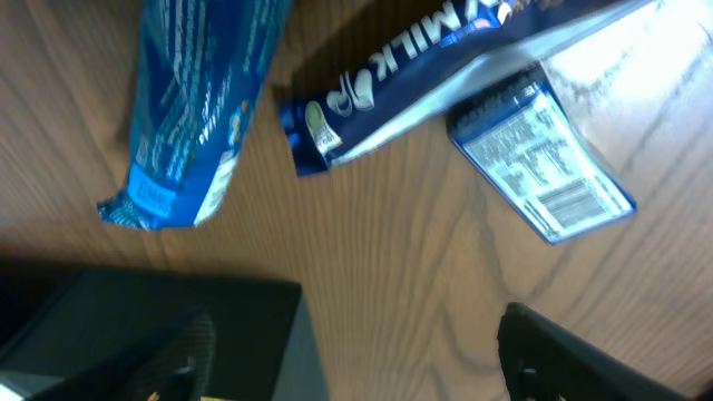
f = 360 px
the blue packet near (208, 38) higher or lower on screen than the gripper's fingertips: Higher
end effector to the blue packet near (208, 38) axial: 48 millimetres
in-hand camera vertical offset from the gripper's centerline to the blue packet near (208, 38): Up 70 millimetres
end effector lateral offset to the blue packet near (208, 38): Left 44 millimetres
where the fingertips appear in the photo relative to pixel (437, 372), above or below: Above
